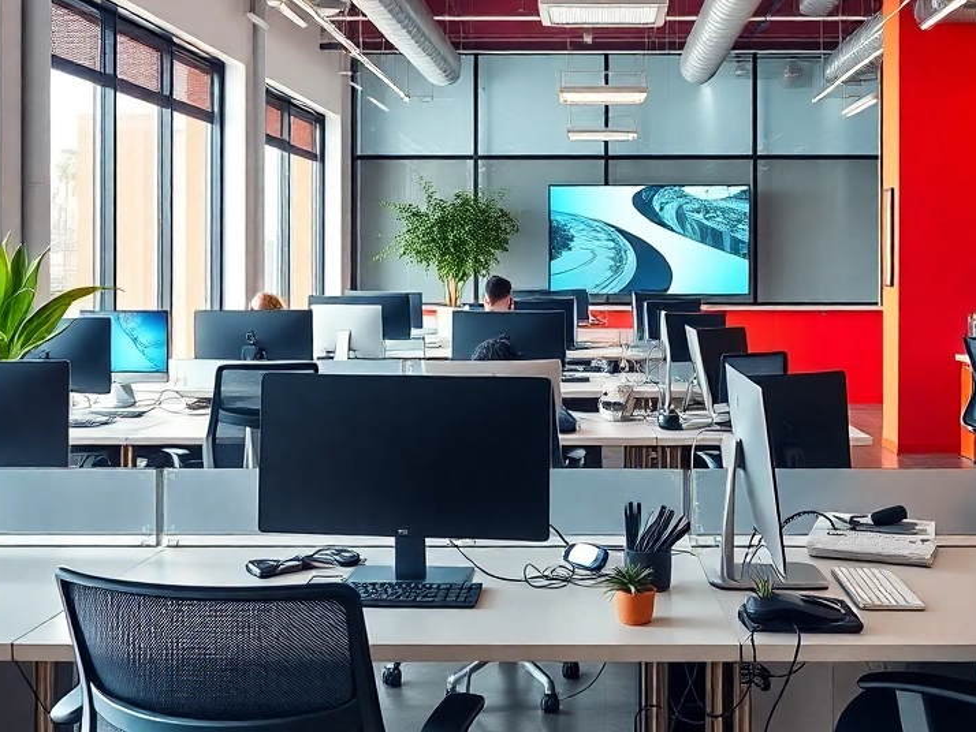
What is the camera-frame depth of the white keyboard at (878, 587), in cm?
260.0
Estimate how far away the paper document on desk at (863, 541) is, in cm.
296.9
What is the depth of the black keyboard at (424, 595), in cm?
254.7
